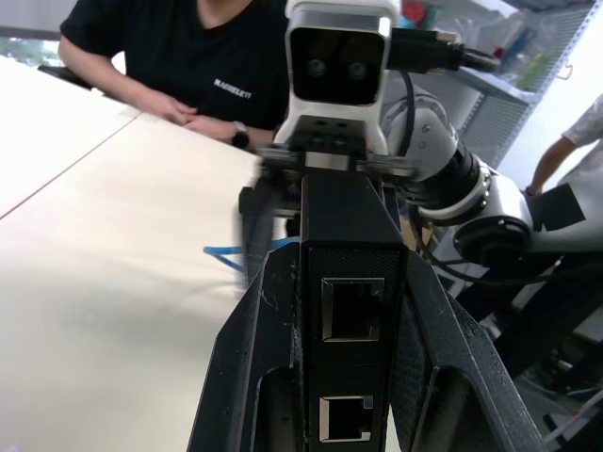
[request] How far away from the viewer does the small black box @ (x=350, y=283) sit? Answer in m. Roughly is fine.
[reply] 0.07 m
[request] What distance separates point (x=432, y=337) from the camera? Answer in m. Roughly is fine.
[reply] 0.06 m
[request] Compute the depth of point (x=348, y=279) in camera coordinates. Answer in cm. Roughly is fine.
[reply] 7 cm
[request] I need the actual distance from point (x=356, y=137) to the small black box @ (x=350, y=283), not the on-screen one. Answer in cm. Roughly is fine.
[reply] 11 cm
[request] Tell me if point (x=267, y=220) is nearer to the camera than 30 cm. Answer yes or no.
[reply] yes
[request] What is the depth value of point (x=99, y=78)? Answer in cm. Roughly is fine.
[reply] 80 cm
